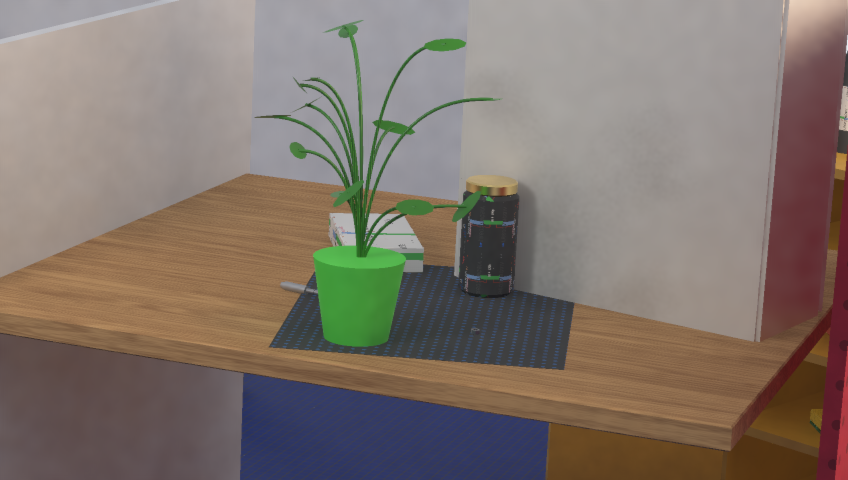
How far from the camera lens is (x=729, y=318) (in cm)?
288.1

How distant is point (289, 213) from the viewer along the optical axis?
341.9cm

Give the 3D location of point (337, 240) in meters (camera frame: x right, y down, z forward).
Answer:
(-0.119, 0.001, 3.185)

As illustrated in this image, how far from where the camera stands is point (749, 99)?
2.815 metres

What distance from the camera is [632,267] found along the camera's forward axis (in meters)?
2.948

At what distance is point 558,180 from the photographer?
298.8 centimetres

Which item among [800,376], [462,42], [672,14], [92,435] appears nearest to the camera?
[462,42]

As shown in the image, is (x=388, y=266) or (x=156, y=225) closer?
(x=388, y=266)

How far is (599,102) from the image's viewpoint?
2934 millimetres

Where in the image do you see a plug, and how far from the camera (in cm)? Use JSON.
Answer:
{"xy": [298, 288], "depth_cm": 297.7}

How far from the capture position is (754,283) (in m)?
2.853

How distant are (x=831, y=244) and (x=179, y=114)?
1.212 metres

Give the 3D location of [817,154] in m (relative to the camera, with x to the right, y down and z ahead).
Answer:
(0.495, -0.107, 2.913)

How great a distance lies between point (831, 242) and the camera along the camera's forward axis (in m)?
3.990

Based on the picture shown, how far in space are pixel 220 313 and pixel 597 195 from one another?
504mm

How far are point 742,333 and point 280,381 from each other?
2489mm

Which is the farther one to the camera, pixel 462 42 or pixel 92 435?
pixel 92 435

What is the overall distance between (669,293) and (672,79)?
272mm
